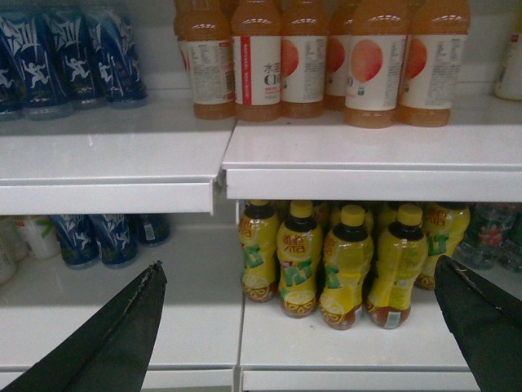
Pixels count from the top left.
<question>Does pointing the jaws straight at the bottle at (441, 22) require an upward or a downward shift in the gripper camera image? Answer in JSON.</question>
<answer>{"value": "up"}</answer>
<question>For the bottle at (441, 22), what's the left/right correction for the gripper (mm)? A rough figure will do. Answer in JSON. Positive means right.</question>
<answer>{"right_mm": 187}</answer>
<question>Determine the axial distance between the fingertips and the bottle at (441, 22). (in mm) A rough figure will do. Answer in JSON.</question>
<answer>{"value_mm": 339}</answer>
